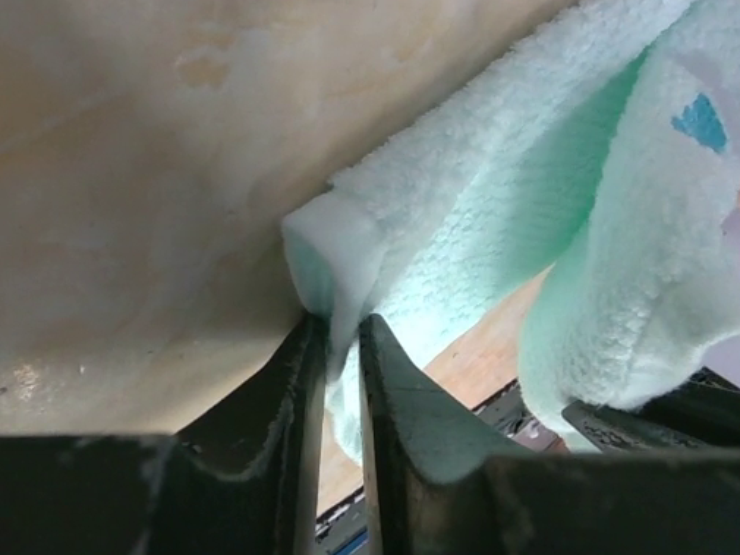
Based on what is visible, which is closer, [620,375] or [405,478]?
[405,478]

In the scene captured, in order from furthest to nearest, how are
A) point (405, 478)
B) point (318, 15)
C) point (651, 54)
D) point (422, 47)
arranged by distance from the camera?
1. point (651, 54)
2. point (422, 47)
3. point (318, 15)
4. point (405, 478)

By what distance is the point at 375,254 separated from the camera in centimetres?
12.2

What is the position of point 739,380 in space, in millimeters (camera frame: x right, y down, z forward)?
(451, 125, 798)

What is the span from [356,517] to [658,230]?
0.238 metres

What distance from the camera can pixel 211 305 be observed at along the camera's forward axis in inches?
4.63

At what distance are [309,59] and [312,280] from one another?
46 mm

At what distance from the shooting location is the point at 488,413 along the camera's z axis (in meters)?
0.404

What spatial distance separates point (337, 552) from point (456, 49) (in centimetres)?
30.1

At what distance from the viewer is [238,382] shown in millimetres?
145

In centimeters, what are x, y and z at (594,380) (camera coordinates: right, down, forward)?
(5.7, 2.6, 16.6)

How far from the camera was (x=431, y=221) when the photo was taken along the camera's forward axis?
131mm

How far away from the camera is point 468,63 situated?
0.407ft

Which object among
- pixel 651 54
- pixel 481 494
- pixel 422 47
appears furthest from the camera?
pixel 651 54

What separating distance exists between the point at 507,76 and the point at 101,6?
8.4 cm

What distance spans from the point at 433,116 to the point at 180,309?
0.196ft

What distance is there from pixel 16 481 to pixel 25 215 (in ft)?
0.178

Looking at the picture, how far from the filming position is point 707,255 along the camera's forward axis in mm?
147

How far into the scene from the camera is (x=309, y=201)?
117mm

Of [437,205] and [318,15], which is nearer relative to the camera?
[318,15]

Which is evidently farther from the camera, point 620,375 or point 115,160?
point 620,375

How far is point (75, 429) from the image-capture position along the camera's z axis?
4.45 inches

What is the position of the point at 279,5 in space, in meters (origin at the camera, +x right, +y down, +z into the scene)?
(-0.012, -0.036, 0.082)
